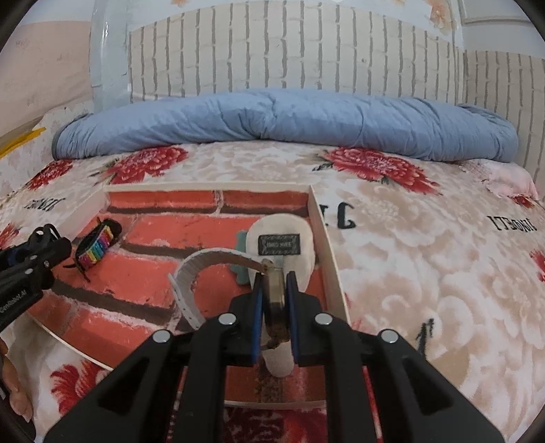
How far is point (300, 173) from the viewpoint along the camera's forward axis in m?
0.38

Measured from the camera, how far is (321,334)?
0.07m

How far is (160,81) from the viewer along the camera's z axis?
0.82 m

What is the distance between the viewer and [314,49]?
73.1 centimetres

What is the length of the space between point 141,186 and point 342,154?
0.45 metres

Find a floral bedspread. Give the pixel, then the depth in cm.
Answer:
(413, 271), 18.7 cm

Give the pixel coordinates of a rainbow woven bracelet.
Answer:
[97,246]

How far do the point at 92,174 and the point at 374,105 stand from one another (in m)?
0.85

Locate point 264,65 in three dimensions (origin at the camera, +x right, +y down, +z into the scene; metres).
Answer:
(-0.038, -0.704, 0.793)

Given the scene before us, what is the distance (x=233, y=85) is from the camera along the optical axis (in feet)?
2.79

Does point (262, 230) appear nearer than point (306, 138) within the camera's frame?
Yes

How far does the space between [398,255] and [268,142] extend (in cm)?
46.4

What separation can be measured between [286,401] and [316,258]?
0.13m

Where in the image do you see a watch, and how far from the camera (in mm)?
(275, 300), 96 mm

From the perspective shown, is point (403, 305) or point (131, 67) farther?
point (131, 67)

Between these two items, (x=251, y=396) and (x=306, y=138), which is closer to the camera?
(x=251, y=396)

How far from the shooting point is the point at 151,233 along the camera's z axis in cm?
23.2

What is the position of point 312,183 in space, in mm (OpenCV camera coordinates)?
(64, -61, 340)

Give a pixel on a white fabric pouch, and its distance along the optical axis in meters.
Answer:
(280, 243), 0.167 meters

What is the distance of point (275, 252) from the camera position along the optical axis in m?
0.17

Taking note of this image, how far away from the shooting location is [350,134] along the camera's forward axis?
20.75 inches

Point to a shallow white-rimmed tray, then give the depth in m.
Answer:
(326, 243), 0.182 m
